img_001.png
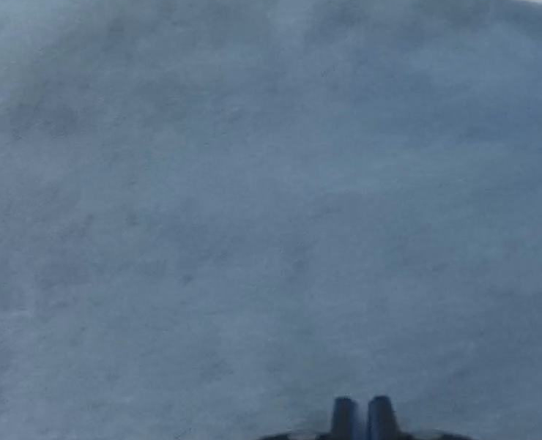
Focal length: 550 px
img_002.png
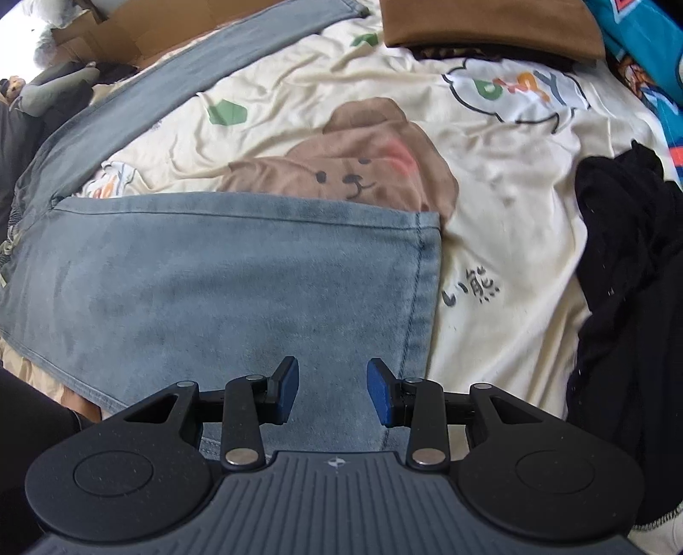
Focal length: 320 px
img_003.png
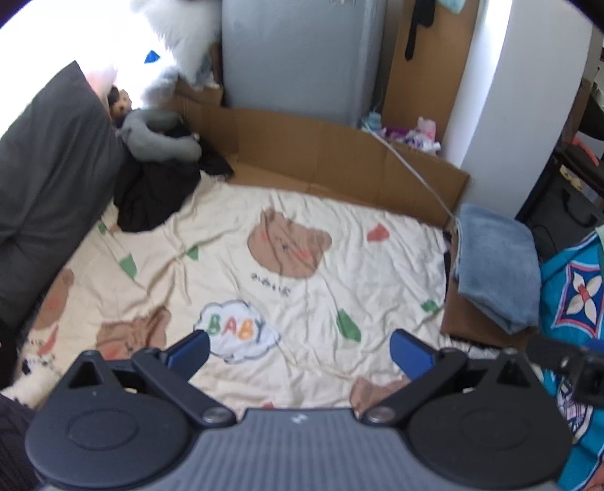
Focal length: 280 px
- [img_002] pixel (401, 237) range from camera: 0.228 m
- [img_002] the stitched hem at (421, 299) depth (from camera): 0.217 m
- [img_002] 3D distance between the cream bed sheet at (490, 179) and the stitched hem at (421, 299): 0.121 m
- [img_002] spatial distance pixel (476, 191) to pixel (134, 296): 0.332 m
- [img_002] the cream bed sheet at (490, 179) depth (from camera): 0.232 m
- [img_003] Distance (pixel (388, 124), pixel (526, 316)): 0.803 m
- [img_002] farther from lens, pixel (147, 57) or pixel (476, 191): pixel (147, 57)
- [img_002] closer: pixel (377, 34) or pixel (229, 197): pixel (229, 197)
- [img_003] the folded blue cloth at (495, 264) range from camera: 0.508 m
